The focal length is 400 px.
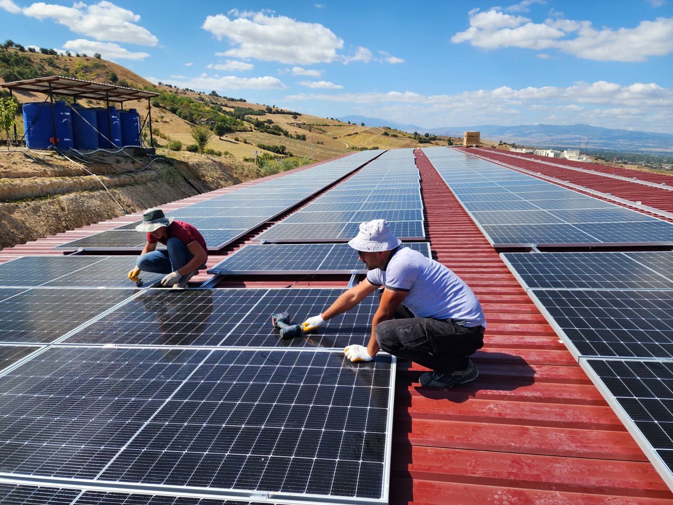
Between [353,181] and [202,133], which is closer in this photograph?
[353,181]

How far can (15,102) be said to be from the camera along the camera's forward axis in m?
41.0

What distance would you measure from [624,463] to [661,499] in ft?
1.33

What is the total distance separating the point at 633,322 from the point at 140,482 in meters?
6.35

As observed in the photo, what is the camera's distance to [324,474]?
11.3ft

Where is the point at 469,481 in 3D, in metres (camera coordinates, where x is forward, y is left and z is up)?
(3.78, -1.25, -2.16)

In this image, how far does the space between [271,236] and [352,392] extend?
728 centimetres

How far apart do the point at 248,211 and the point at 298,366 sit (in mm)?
10753

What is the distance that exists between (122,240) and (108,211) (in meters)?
24.9

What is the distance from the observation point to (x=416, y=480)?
3842 mm

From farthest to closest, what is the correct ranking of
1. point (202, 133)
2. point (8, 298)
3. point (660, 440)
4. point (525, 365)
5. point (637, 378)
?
point (202, 133) → point (8, 298) → point (525, 365) → point (637, 378) → point (660, 440)

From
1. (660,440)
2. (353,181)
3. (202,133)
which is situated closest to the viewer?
(660,440)

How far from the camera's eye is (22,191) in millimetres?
28031

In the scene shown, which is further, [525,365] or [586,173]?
[586,173]

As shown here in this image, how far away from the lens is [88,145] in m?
36.5

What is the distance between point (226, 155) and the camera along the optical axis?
62062 millimetres

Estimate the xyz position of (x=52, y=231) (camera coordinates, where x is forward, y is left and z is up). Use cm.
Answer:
(2812, 1987, 149)

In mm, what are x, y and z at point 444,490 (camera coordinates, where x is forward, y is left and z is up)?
(3711, -997, -2194)

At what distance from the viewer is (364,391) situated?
176 inches

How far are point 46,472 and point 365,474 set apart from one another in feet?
9.24

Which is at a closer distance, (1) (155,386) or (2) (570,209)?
(1) (155,386)

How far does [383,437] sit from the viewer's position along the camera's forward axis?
3.78 metres

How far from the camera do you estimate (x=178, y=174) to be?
43688 millimetres
